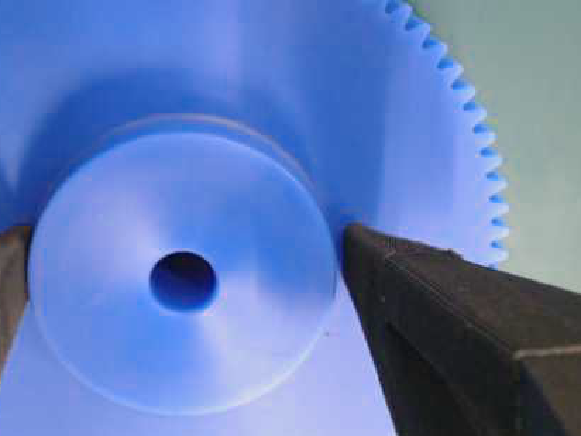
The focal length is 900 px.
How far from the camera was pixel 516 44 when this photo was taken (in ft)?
0.593

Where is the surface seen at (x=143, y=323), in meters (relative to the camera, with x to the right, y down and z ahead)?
(-0.027, 0.020, 0.164)

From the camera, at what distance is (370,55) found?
161mm

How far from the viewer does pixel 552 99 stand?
186mm

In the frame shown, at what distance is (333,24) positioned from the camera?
158 mm

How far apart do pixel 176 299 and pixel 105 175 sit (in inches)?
1.12

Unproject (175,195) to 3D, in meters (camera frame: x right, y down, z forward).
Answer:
(-0.020, -0.004, 0.156)

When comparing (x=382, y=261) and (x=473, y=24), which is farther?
(x=473, y=24)

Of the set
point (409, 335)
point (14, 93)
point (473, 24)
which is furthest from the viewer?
point (473, 24)

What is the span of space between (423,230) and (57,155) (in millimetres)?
70

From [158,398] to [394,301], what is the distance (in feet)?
0.193

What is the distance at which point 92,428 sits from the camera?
0.179 metres

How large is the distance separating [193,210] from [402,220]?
40 mm

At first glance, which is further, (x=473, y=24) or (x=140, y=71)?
(x=473, y=24)

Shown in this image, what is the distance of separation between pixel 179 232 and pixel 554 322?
2.87 inches

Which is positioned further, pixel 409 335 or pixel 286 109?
pixel 286 109

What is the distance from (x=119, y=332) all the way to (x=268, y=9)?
0.064 meters

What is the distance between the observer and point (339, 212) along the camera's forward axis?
16.8 centimetres

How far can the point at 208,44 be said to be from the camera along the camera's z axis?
0.156 metres

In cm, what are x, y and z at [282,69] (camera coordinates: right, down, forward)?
(-0.1, -2.6, 15.9)

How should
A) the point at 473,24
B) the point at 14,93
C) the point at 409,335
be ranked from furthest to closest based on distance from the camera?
the point at 473,24 > the point at 14,93 > the point at 409,335

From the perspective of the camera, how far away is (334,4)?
15.7 centimetres

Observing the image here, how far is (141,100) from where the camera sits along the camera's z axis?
0.158m
